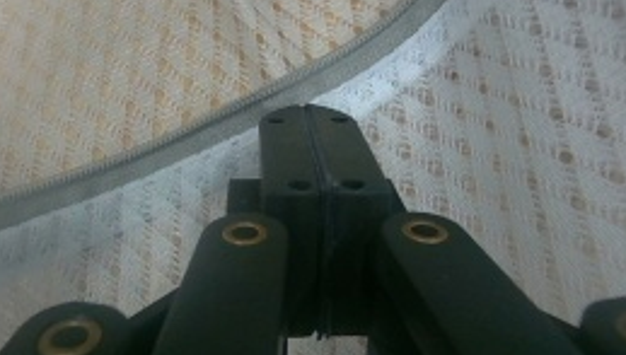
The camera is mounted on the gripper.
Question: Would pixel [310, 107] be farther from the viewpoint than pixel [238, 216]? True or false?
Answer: true

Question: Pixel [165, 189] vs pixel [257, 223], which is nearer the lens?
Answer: pixel [257, 223]

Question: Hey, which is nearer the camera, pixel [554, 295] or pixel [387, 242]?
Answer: pixel [387, 242]

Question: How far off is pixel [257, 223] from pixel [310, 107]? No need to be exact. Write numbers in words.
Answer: four centimetres

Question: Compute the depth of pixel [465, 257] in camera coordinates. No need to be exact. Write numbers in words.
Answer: seven centimetres

